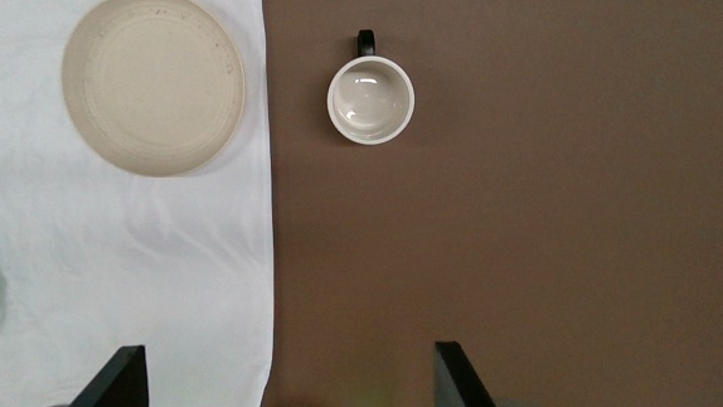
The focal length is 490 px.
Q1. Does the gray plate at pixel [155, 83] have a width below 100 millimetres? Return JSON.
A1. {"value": false}

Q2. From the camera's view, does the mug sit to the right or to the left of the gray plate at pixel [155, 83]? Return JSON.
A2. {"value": "right"}

